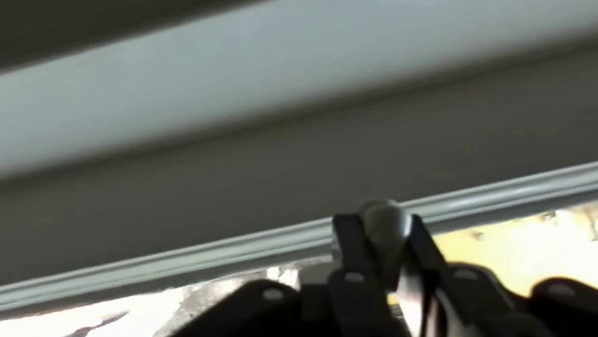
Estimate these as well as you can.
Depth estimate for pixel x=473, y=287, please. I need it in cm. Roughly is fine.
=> about 13cm
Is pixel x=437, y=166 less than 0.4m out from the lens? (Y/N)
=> Y
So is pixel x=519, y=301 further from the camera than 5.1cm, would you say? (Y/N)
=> Y
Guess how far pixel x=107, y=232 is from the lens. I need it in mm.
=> about 249mm
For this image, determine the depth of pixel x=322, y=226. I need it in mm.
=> about 239mm
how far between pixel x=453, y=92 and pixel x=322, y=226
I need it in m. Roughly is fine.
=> about 0.08m
